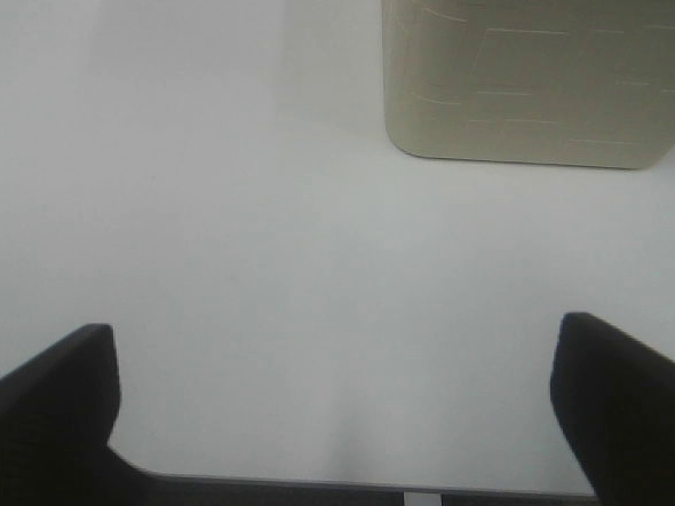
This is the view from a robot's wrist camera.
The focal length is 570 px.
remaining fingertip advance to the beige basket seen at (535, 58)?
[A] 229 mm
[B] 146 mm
A

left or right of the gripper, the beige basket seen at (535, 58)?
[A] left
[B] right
B

